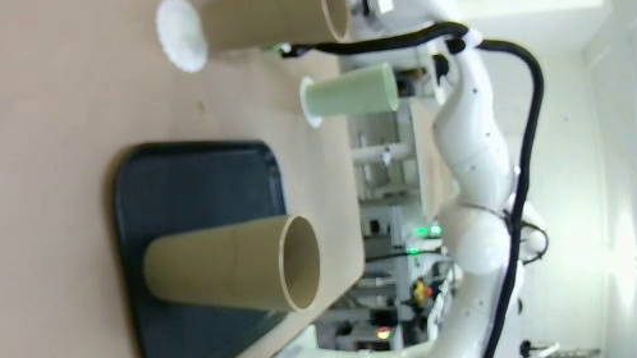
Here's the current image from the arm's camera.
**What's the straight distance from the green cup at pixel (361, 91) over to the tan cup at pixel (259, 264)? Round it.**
Looks like 0.52 m.

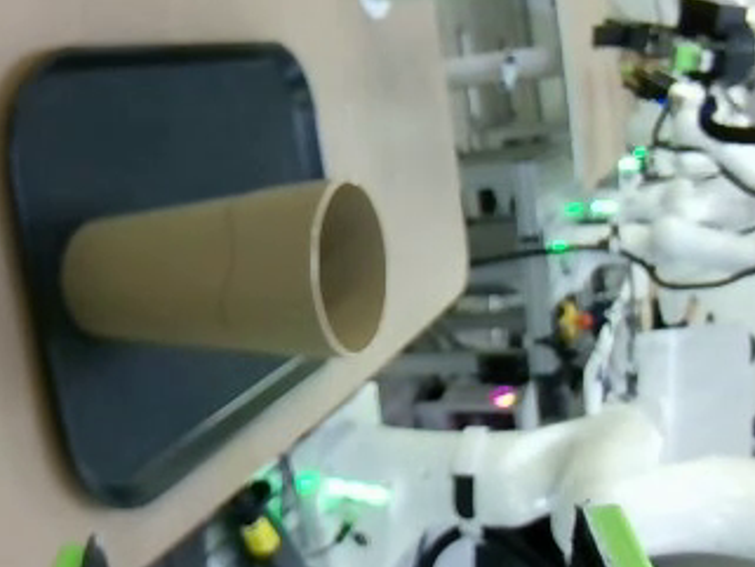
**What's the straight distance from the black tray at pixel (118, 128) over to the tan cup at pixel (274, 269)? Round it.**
Looks like 0.18 m.

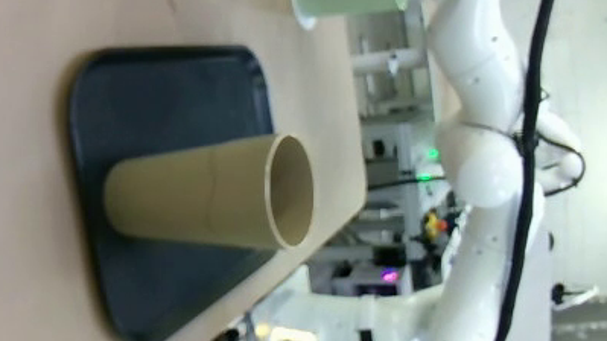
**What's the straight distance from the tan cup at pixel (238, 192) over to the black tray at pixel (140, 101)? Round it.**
Looks like 0.17 m.

